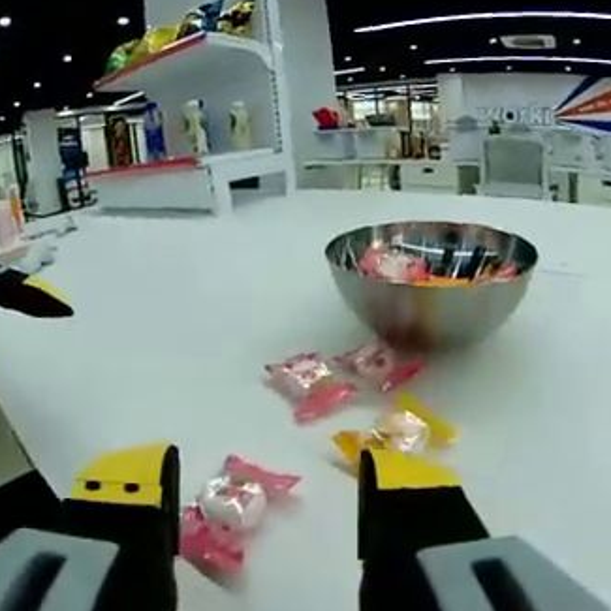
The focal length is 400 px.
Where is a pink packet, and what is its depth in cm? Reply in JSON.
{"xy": [303, 378], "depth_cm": 29.1}
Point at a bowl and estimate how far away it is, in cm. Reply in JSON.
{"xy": [467, 271], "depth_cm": 35.9}
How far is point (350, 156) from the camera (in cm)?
287.1
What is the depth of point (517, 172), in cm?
197.3
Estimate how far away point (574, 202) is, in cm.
182.1
